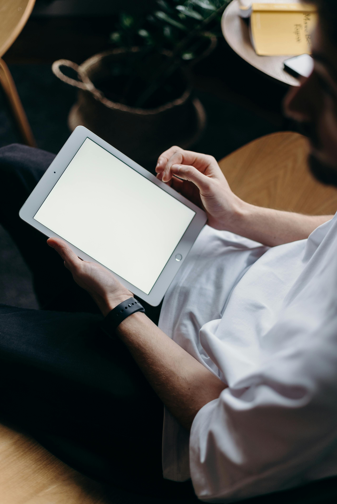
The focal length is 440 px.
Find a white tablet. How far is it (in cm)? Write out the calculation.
Position in the image: (115, 215)
Endpoints: (50, 167), (181, 263)
Size in pixels = √((181 − 50)² + (263 − 167)²) = 162 px
Actual size ≈ 21.5 cm
Distance = focal length × actual size ÷ size in pixels = 440 × 21.5 ÷ 162 = 58.4 cm
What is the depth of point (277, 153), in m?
0.713
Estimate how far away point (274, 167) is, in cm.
70.6
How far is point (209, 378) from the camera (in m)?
0.492
